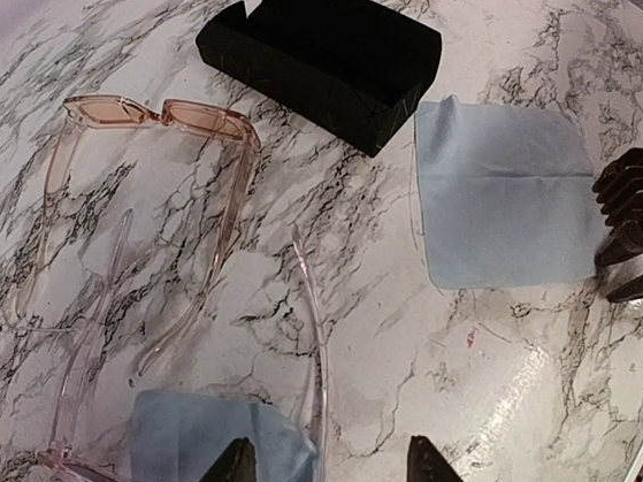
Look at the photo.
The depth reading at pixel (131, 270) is 22 cm.
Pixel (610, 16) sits 31 cm from the camera.
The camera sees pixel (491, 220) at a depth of 22 cm.
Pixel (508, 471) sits 17 cm from the camera.
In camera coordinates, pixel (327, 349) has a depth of 20 cm.
